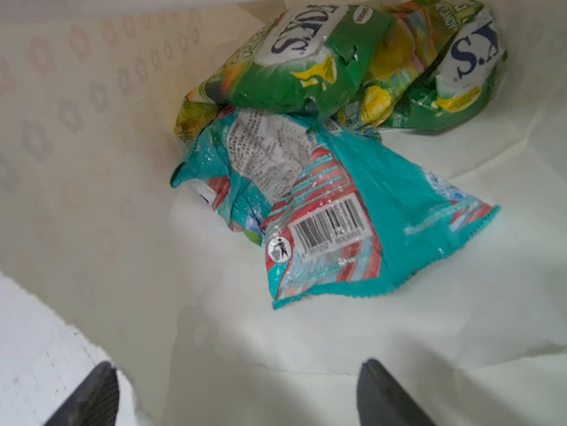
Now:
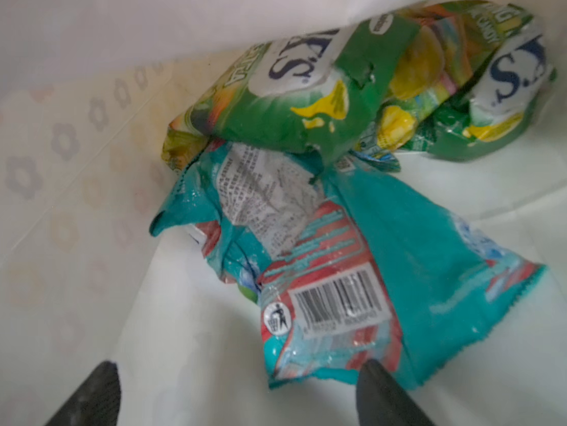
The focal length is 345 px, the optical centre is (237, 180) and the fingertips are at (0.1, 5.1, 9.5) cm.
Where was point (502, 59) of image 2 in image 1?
[461, 41]
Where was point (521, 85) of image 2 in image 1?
[477, 63]
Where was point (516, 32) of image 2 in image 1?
[471, 18]
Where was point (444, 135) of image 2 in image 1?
[416, 108]
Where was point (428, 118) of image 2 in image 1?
[403, 96]
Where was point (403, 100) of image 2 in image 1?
[381, 80]
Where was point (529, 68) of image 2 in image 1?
[483, 49]
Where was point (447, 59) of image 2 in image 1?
[417, 44]
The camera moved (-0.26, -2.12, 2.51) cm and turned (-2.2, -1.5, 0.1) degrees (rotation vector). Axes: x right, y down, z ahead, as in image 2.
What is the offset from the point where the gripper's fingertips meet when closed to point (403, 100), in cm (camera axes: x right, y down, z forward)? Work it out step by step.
Same point in image 1: (381, 80)
Lens distortion: small, but non-square pixels can throw off triangulation
Depth ≈ 16.7 cm
Right of the camera ≈ 8.0 cm
Down from the camera ≈ -3.6 cm
From the fingertips = (right, down, depth) - fingertips = (8.0, -3.6, 16.7) - (0.1, 5.1, 9.5) = (7.9, -8.7, 7.2) cm
Between the fingers? no
